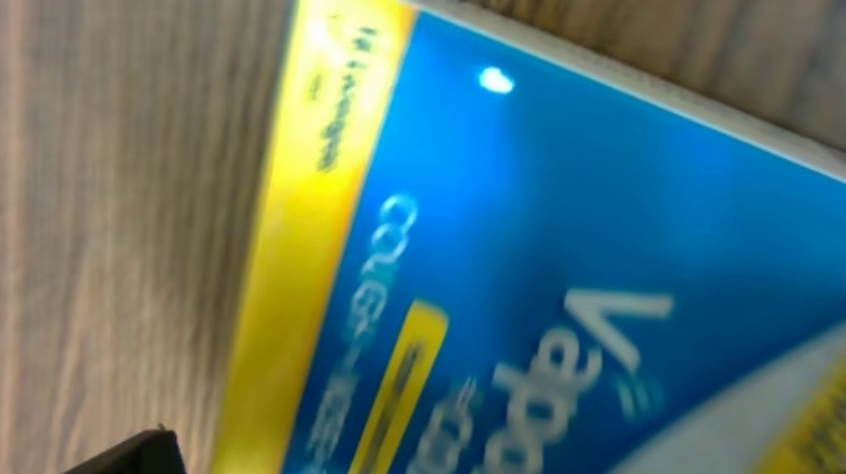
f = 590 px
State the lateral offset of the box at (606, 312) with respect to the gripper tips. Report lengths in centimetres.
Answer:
Looks like 1.8 cm right.
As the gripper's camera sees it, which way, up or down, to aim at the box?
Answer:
Up, in its own frame.
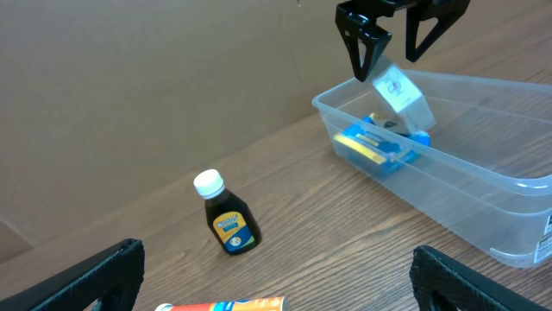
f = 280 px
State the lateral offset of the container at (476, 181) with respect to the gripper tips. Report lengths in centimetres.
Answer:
Looks like 14.8 cm right.
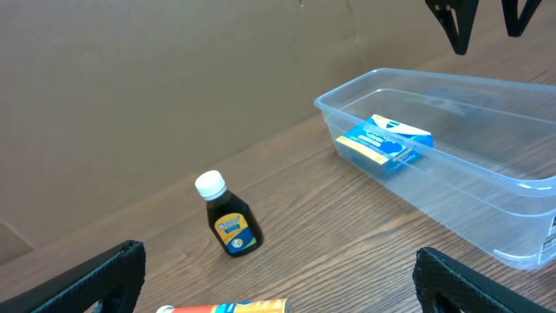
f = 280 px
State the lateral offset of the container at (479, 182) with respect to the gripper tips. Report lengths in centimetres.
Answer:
Looks like 14.8 cm right.
